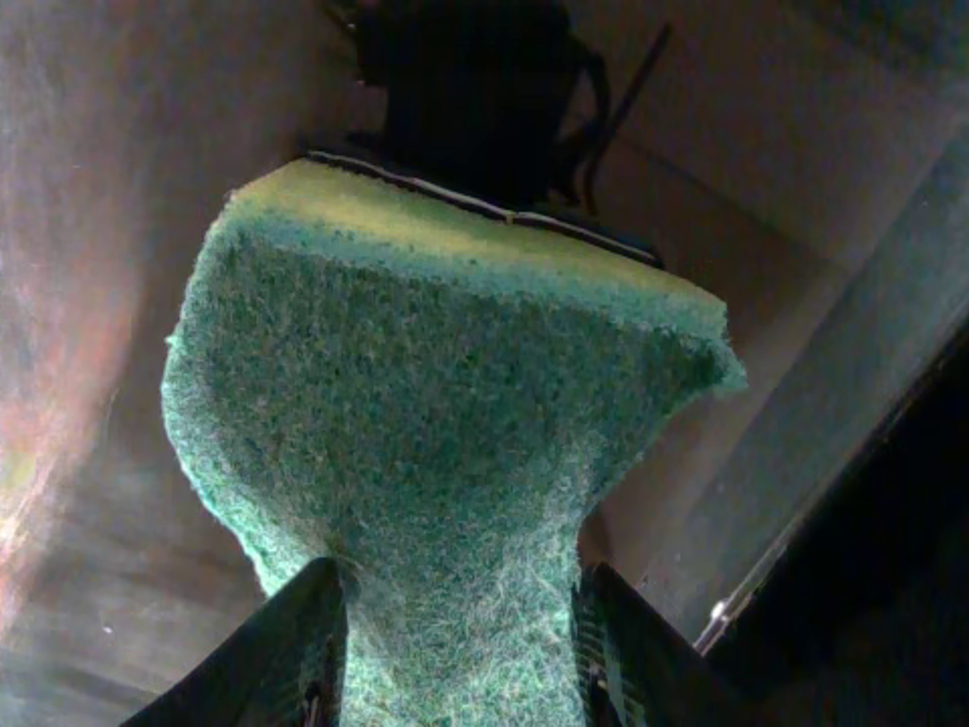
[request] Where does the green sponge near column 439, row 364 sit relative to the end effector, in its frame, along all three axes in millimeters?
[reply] The green sponge near column 439, row 364 is 1 millimetre to the left, 38 millimetres up and 1 millimetre back.
